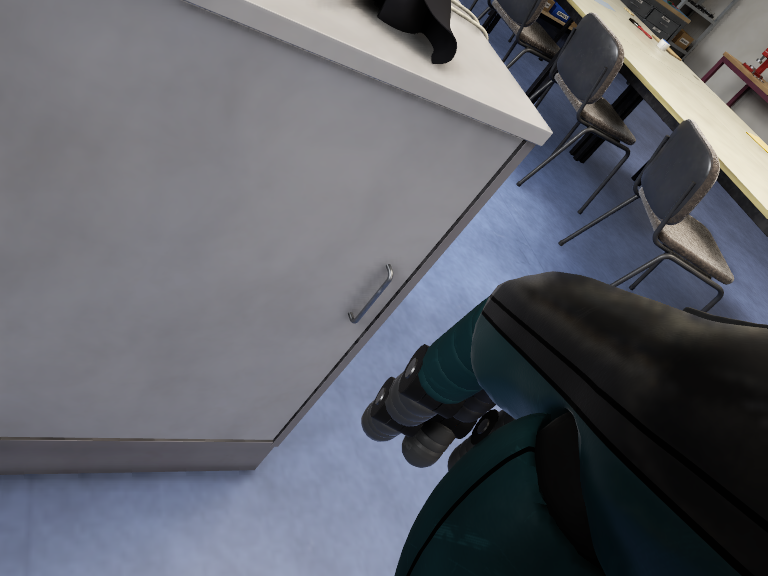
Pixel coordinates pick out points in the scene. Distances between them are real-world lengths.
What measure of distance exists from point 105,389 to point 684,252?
2.264 m

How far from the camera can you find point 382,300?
3.454ft

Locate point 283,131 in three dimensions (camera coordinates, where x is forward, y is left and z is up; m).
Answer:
(0.740, 0.116, 0.181)

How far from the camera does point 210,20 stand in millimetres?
617

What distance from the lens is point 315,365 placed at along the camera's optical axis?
1.147 m

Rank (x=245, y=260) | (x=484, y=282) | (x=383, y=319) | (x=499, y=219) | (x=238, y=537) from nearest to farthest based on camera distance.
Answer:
1. (x=245, y=260)
2. (x=383, y=319)
3. (x=238, y=537)
4. (x=484, y=282)
5. (x=499, y=219)

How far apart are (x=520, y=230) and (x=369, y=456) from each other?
1698 mm

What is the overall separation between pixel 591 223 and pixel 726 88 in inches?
205.31

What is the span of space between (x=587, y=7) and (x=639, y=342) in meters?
4.082

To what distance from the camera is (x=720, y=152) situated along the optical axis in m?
2.826

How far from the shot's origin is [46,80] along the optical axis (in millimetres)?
616

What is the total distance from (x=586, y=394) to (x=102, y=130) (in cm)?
69.6

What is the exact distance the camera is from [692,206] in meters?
2.406

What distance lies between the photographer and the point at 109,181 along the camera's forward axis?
72.5 centimetres

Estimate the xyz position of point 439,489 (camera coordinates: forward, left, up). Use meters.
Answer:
(0.097, -0.008, -0.030)

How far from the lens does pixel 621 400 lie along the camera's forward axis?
0.077 m

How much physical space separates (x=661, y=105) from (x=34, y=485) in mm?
2937

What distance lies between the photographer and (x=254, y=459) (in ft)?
4.481

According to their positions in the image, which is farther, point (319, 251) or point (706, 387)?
point (319, 251)

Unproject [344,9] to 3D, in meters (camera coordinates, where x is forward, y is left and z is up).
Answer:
(0.731, 0.045, 0.319)

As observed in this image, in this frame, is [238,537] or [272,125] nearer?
[272,125]

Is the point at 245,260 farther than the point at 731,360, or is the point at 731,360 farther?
the point at 245,260

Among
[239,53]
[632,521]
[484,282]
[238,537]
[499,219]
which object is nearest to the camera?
[632,521]
